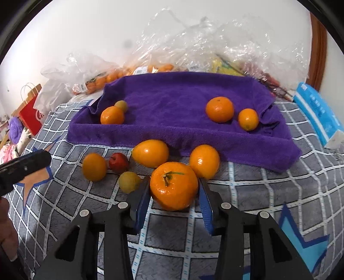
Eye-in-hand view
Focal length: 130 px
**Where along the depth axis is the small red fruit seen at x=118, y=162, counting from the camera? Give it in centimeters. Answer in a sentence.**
Looking through the camera, the small red fruit seen at x=118, y=162 is about 14.1 centimeters away.

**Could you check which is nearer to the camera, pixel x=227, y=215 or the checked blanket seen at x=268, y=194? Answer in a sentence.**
Between pixel x=227, y=215 and the checked blanket seen at x=268, y=194, the one closer to the camera is pixel x=227, y=215.

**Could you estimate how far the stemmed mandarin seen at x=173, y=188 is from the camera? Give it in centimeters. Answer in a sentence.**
The stemmed mandarin seen at x=173, y=188 is at a depth of 9.5 centimeters.

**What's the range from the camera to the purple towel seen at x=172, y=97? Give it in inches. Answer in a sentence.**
The purple towel seen at x=172, y=97 is at a depth of 9.9 inches.

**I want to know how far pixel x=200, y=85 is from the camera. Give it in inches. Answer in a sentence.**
Pixel x=200, y=85 is at a depth of 10.7 inches.

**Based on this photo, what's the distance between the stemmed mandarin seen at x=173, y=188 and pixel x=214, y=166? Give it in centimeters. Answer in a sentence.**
From the stemmed mandarin seen at x=173, y=188 to pixel x=214, y=166 it is 5.0 centimeters.

